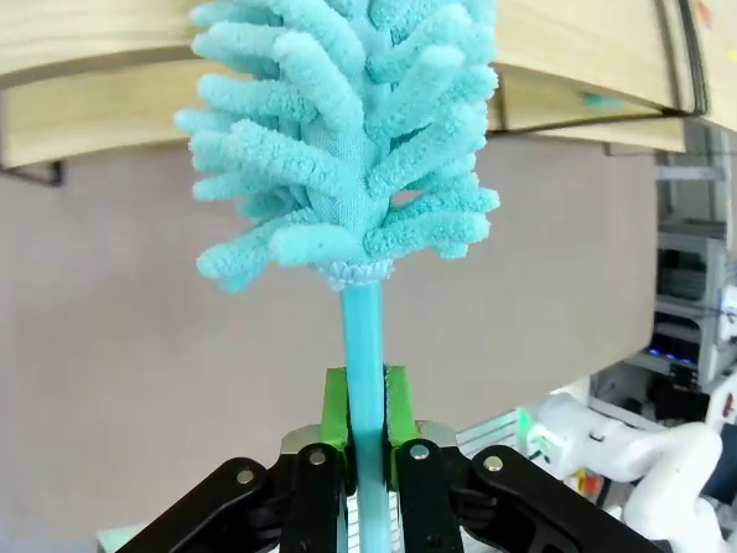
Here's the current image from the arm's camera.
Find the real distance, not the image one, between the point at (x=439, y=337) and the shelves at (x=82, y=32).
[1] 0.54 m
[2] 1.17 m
1
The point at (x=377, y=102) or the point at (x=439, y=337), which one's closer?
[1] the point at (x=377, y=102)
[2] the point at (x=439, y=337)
1
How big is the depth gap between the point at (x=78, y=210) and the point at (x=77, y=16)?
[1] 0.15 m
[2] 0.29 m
2
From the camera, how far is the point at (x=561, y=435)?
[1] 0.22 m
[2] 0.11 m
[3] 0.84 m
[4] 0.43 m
3
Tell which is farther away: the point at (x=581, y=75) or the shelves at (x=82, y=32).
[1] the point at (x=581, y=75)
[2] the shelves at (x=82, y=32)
1
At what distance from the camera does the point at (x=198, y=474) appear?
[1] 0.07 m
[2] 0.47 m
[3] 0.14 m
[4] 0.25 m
2
